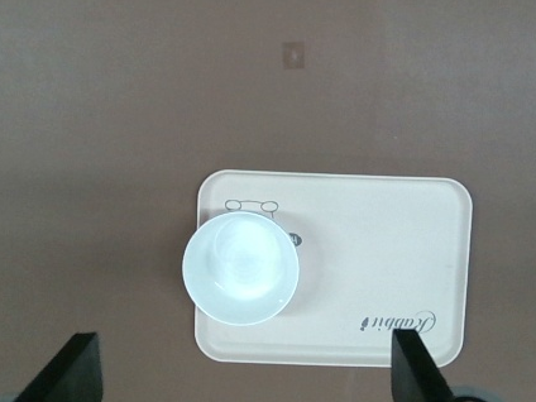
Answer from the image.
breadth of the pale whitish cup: 5 inches
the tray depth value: 22 inches
